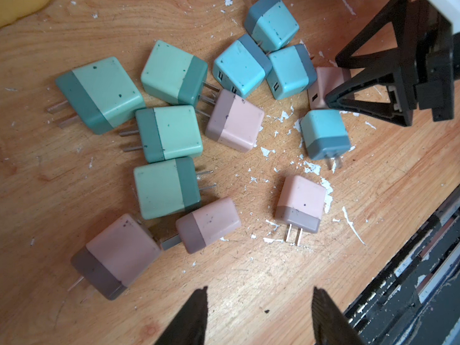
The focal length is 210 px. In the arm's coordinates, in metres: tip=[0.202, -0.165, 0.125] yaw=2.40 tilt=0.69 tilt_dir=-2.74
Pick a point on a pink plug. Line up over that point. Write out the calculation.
Pink plug: at (118, 254)
Where the gripper would land: (218, 254)
Error right in the image ~ -0.076 m
Error up in the image ~ 0.009 m
Image right, in the arm's axes = (cos(yaw), sin(yaw)) = (cos(2.40), sin(2.40)) = (-0.737, 0.675)
Image up, in the arm's axes = (-sin(yaw), cos(yaw)) = (-0.675, -0.737)
Move = error right * image right + error up * image up = -0.076 * (-0.737, 0.675) + 0.009 * (-0.675, -0.737) = (0.050, -0.058) m
Target = tip + move = (0.202, -0.165) + (0.050, -0.058) = (0.252, -0.223) m
Distance to move = sqrt(0.050**2 + (-0.058)**2) = 0.077 m
Lined up to begin with (within 0.02 m)? 0.077 >= 0.02, so no
